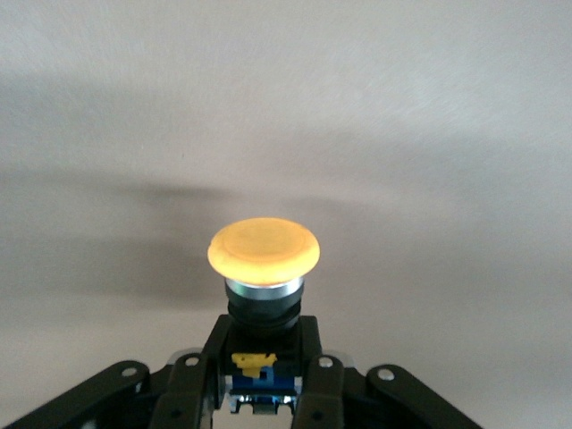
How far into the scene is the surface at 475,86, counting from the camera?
20.8 cm.

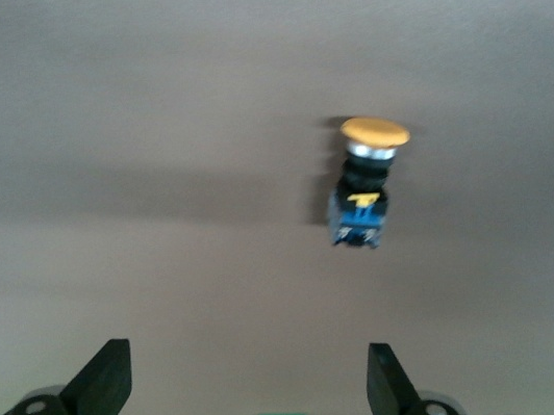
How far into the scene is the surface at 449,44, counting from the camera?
23.5 cm.

